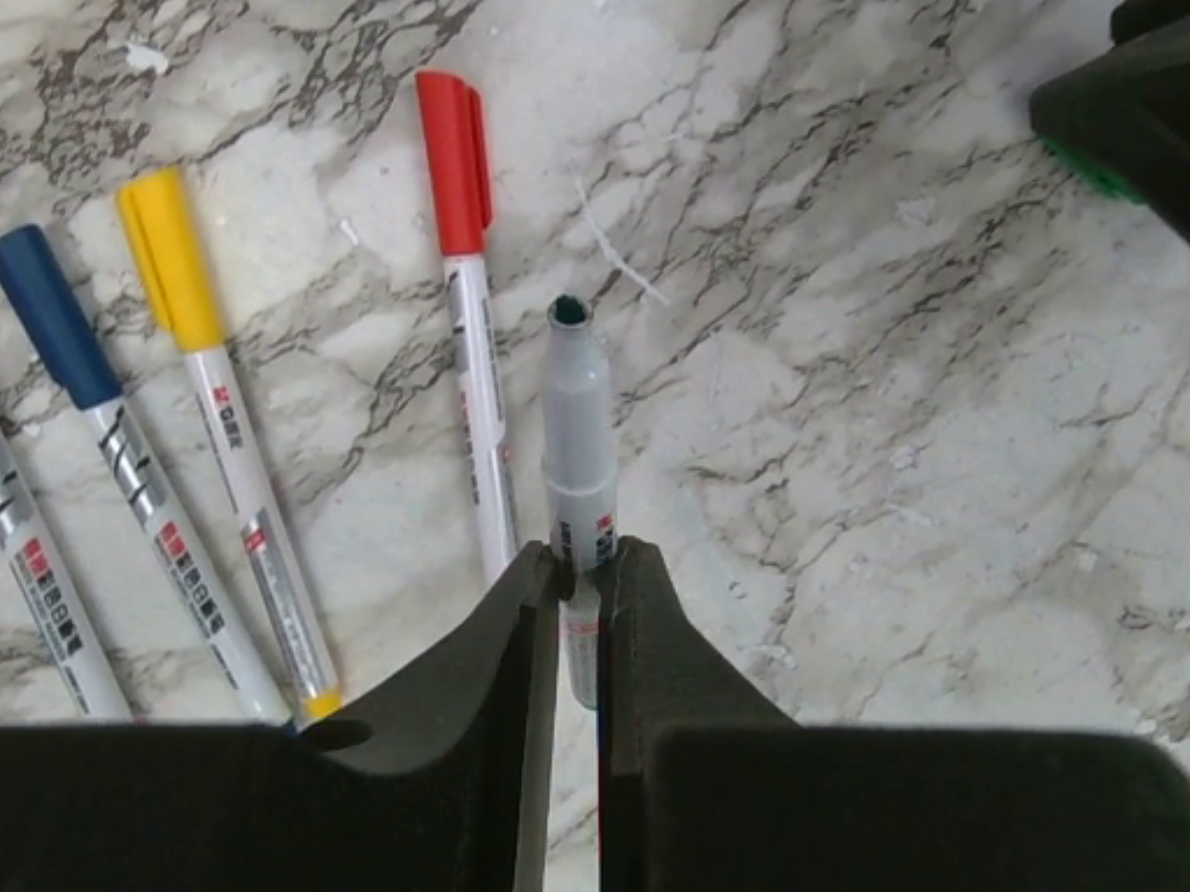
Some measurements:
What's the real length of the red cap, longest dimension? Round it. 4 cm
